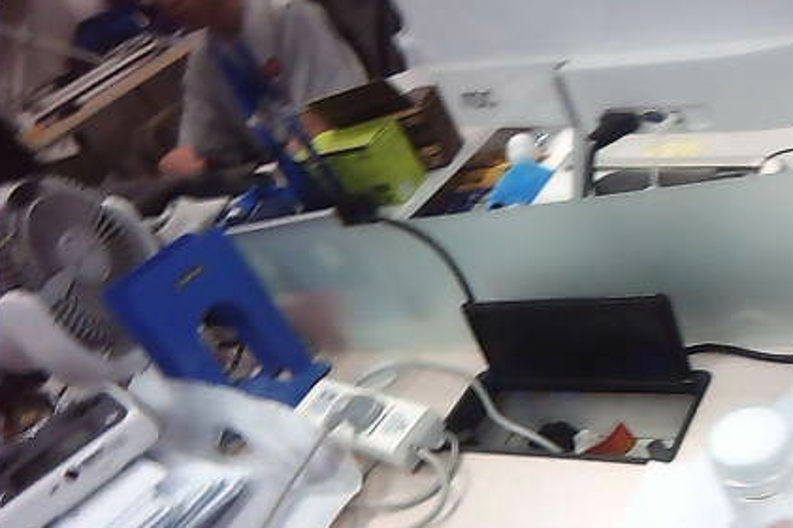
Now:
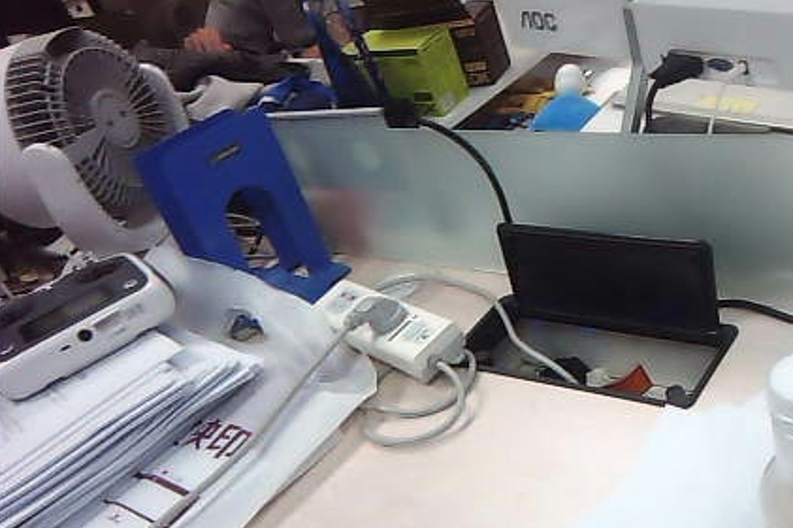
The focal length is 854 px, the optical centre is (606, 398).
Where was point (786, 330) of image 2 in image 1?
[758, 369]
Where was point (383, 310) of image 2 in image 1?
[359, 407]
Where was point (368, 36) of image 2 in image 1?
[318, 140]
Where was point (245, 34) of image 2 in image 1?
[220, 147]
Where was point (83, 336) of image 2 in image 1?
[70, 476]
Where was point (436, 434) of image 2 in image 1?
[424, 524]
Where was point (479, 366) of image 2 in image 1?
[462, 447]
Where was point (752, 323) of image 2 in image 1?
[724, 365]
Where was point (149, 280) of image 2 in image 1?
[129, 411]
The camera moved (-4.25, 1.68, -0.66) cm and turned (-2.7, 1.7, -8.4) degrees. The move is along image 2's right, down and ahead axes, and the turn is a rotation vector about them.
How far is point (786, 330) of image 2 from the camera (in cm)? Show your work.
Same point in image 1: (758, 369)
Lens distortion: small
Corrected for the turn = (758, 369) rotated by (2.7, -1.7, 8.4) degrees = (738, 350)
Shift in x = 738 − 786 = -48 px
Pixels from centre = 738 − 606 = 132 px
Depth = (focal length × move right − pixels from centre × move ahead) ÷ shift = (854 × (-4.25) − 132 × (-0.66)) ÷ (-48) = (-3629.5 − (-87.12)) ÷ (-48) = -3542.38 ÷ (-48) = 73.8 cm
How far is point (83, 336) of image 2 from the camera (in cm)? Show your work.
Same point in image 1: (70, 476)
Lens distortion: small
Corrected for the turn = (70, 476) rotated by (2.7, -1.7, 8.4) degrees = (32, 354)
Shift in x = 32 − 83 = -51 px
Pixels from centre = 32 − 606 = -574 px
Depth = (focal length × move right − pixels from centre × move ahead) ÷ shift = (854 × (-4.25) − (-574) × (-0.66)) ÷ (-51) = (-3629.5 − 378.84) ÷ (-51) = -4008.34 ÷ (-51) = 78.6 cm
